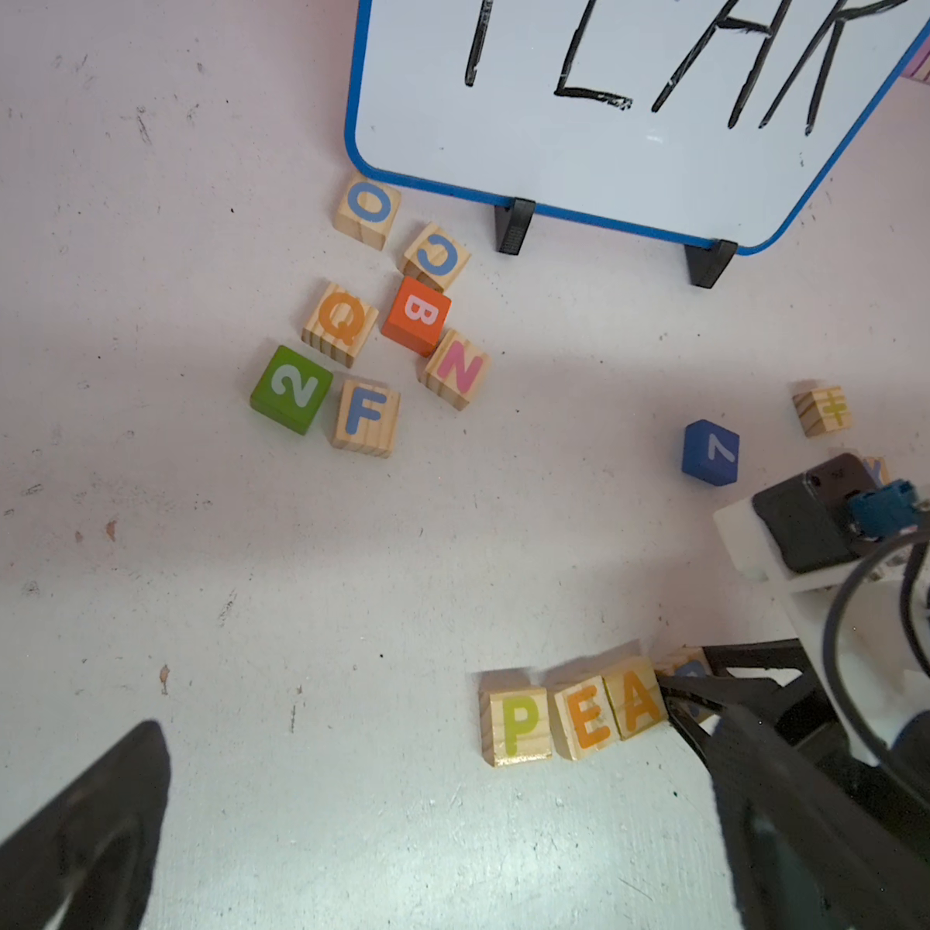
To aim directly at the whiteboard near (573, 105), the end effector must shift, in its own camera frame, up.
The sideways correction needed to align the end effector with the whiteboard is 83 millimetres right.
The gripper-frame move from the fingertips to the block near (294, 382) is 60 millimetres left, 4 millimetres up and 178 millimetres forward.
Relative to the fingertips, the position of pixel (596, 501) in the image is higher.
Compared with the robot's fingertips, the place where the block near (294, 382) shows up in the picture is higher.
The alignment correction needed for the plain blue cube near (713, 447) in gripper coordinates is 180 millimetres right and 51 millimetres down.
